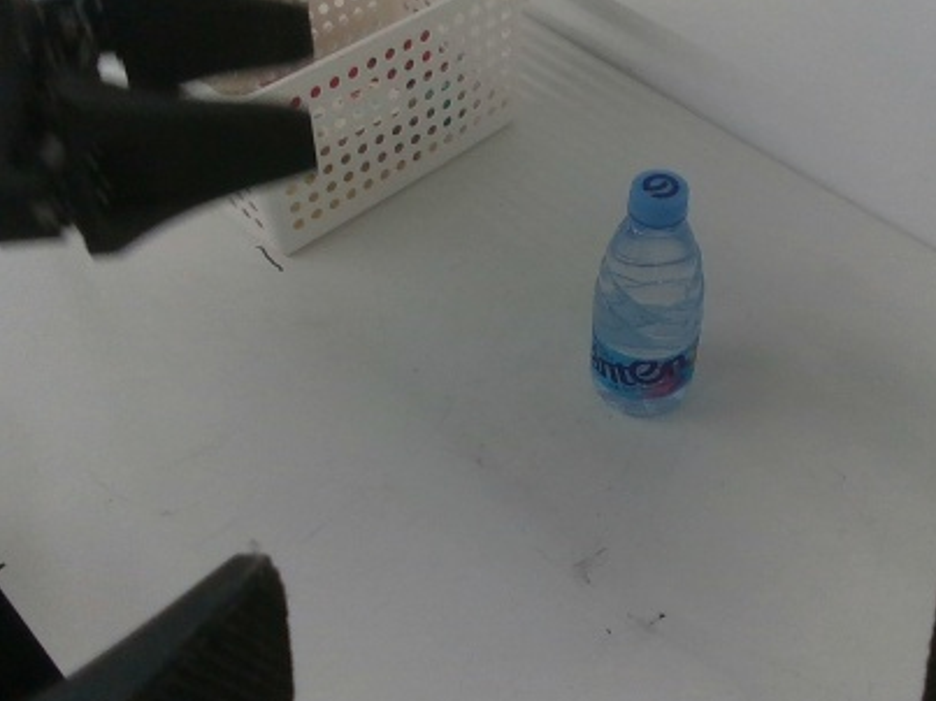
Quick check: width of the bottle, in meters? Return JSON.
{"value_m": 0.062}
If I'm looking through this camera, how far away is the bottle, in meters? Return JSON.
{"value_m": 0.582}
